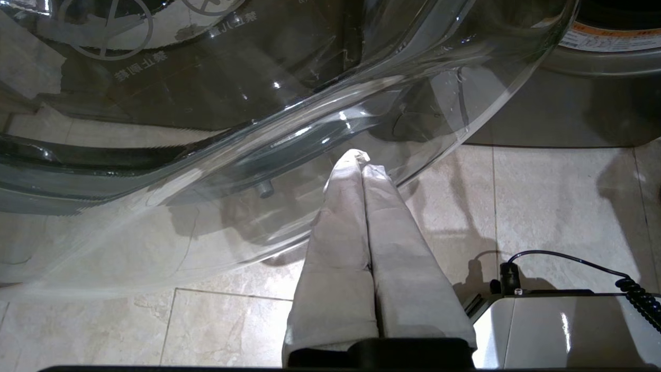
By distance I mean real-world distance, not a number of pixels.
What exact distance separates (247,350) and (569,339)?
0.55 meters

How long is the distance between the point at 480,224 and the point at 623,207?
1.047 ft

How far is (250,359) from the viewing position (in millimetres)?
673

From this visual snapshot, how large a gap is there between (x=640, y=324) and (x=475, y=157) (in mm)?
425

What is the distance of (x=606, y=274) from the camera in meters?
0.70

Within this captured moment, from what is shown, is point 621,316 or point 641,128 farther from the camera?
point 641,128

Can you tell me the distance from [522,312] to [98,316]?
79.0 centimetres

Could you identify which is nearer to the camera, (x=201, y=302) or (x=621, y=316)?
(x=621, y=316)

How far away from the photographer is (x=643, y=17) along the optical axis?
468 mm

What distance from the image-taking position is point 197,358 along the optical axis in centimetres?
67.4

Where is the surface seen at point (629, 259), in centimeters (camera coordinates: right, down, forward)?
(62.7, 15.5, 71.3)

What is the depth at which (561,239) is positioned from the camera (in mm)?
730

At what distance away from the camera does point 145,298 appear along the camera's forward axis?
712mm

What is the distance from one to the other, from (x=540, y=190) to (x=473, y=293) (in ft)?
0.92

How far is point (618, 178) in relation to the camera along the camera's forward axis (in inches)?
30.23

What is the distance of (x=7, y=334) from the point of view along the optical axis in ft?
2.27

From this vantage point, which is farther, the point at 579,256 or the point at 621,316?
the point at 579,256

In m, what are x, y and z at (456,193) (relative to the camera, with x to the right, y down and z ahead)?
(0.283, 0.017, 0.769)

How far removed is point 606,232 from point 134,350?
1019 millimetres

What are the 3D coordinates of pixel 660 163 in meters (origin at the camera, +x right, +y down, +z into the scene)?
(0.747, -0.050, 0.772)

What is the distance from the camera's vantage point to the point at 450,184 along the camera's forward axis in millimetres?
776
